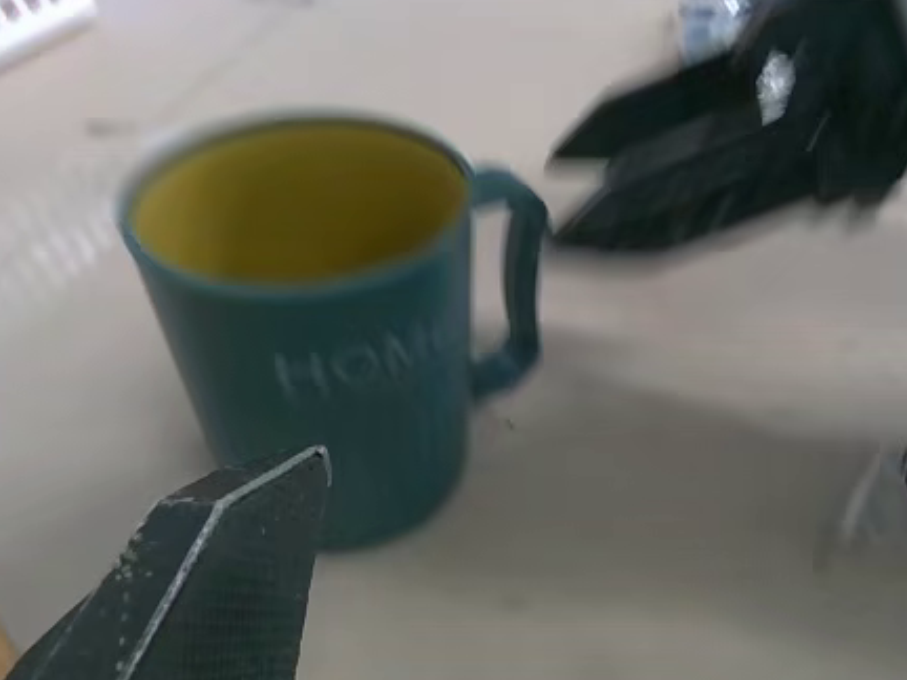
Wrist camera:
How wide is the mug located at 355,330 from the gripper's point of view? Measure in inches. A rough figure will do. Answer: 4 inches
